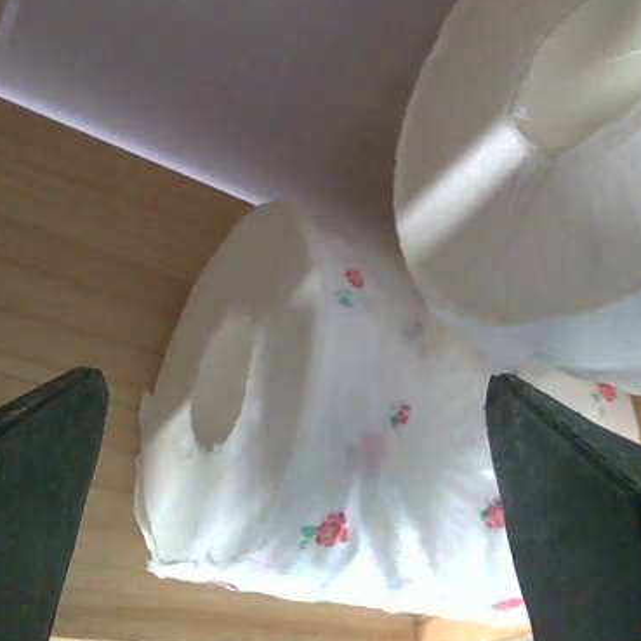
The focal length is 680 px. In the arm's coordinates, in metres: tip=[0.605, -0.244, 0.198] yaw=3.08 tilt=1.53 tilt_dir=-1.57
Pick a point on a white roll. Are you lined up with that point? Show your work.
White roll: at (315, 455)
Where the gripper would land if lowered straight down: (335, 391)
Error right in the image: about -0.007 m
Error up in the image: about -0.012 m
Image right, in the arm's axes = (cos(yaw), sin(yaw)) = (cos(3.08), sin(3.08)) = (-0.998, 0.062)
Image up, in the arm's axes = (-sin(yaw), cos(yaw)) = (-0.062, -0.998)
Move = error right * image right + error up * image up = -0.007 * (-0.998, 0.062) + (-0.012) * (-0.062, -0.998) = (0.008, 0.012) m
Target = tip + move = (0.605, -0.244) + (0.008, 0.012) = (0.613, -0.232) m
Distance to move = sqrt(0.008^2 + 0.012^2) = 0.014 m
Lined up (within 0.02 m)? 0.014 < 0.02, so yes
